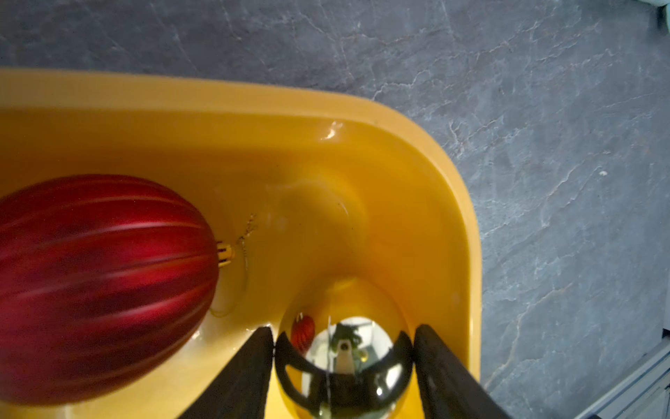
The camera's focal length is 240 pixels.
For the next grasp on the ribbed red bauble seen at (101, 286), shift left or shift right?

Going by the photo, left.

